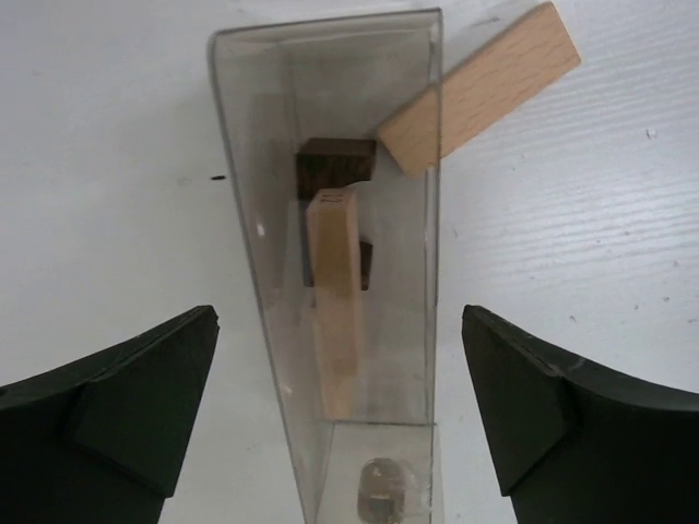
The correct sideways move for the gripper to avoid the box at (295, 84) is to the right.
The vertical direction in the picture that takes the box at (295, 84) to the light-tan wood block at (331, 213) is down.
